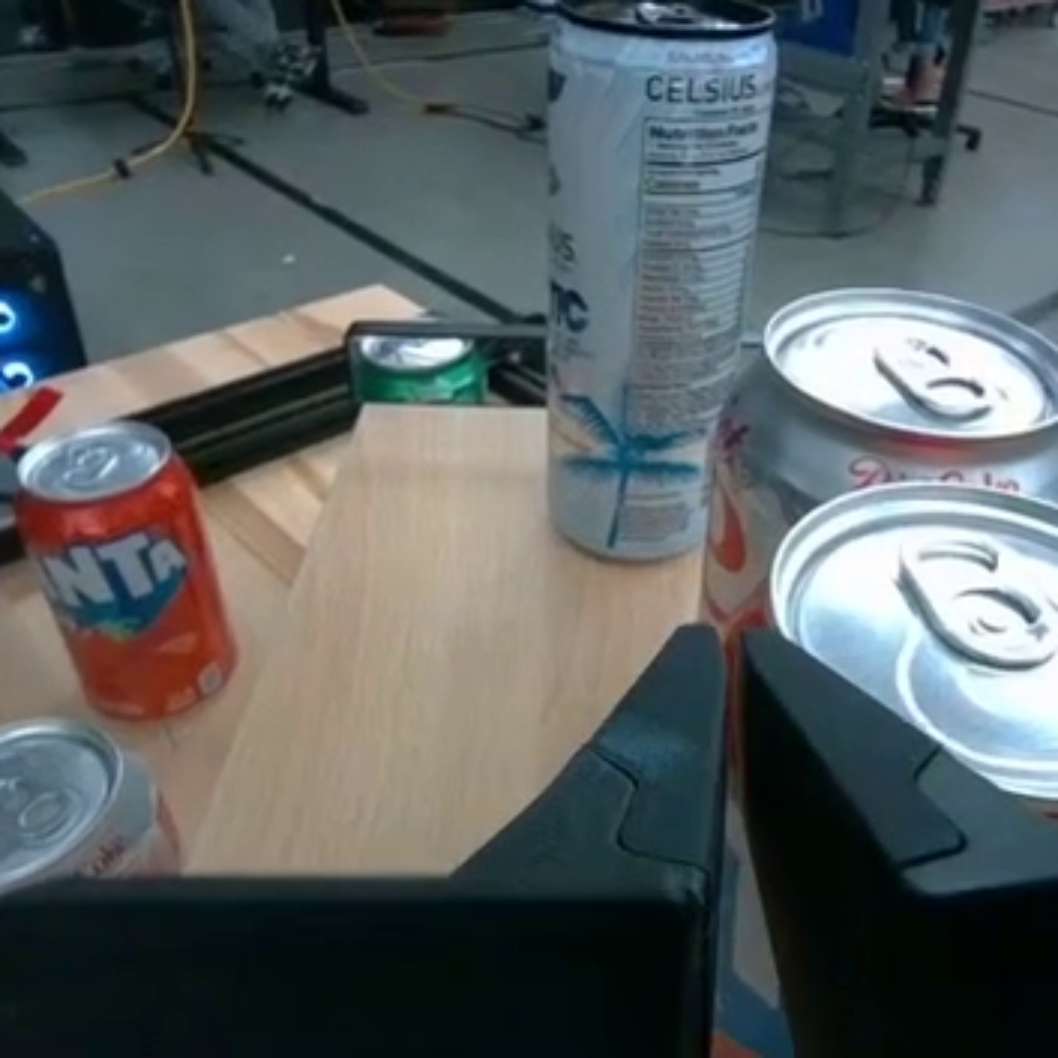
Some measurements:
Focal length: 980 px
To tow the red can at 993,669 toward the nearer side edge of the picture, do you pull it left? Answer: no
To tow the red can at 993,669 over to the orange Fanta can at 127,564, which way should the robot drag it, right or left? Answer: left
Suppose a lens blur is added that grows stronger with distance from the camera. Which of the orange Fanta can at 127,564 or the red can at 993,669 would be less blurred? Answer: the red can
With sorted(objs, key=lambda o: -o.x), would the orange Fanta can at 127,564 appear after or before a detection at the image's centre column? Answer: after
